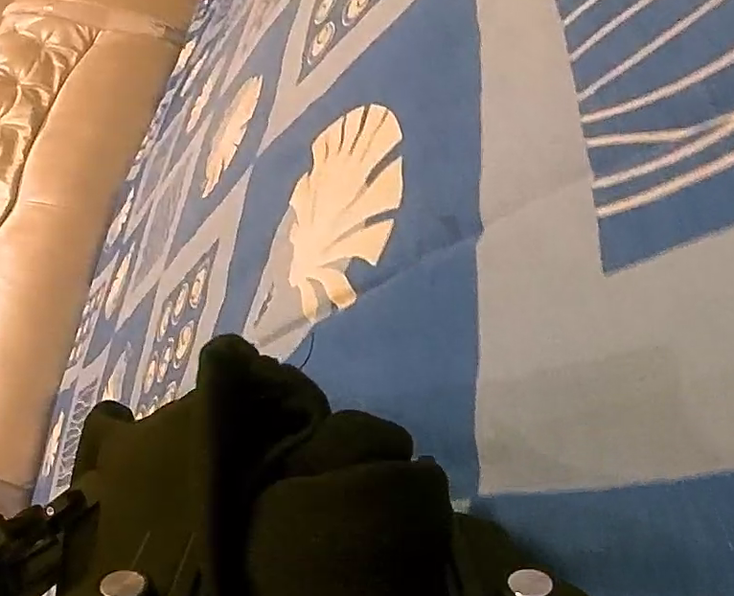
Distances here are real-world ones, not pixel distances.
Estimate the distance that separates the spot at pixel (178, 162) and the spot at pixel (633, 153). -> 71.8 cm.
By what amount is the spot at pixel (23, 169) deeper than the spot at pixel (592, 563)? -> 104.9 cm.
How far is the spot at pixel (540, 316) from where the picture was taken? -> 13.4 cm.
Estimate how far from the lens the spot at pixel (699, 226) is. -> 10.4 cm.
